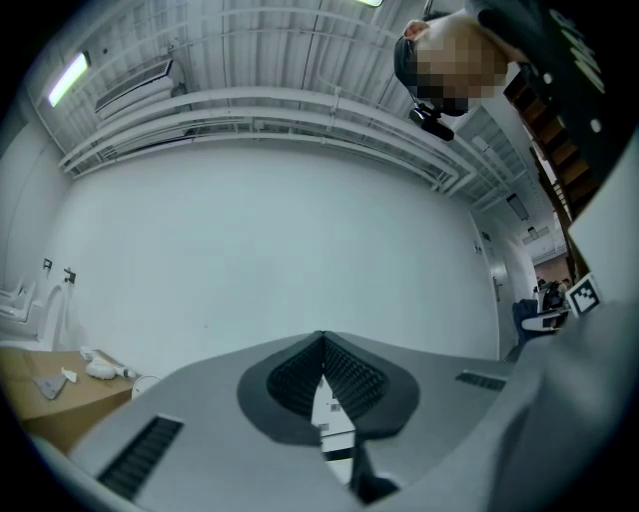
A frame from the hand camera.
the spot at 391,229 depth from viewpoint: 106.0 centimeters
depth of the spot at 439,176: 135.8 centimeters
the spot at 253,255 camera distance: 77.6 centimeters
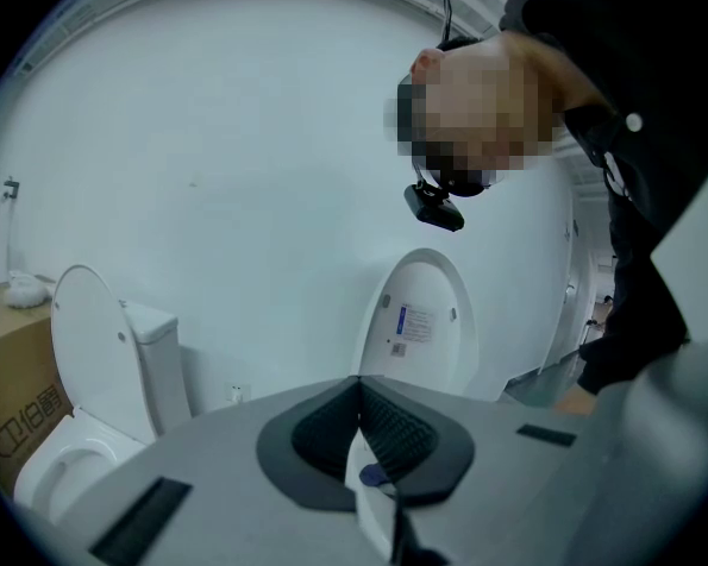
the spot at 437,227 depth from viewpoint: 56.8 centimeters
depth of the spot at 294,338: 47.6 centimeters
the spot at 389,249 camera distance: 52.5 centimeters
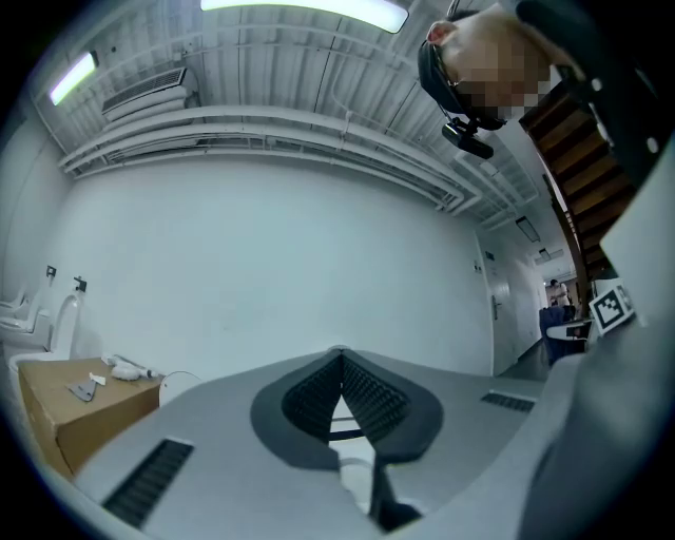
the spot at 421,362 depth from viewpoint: 107.0 centimeters
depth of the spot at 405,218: 148.7 centimeters
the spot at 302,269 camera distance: 104.1 centimeters
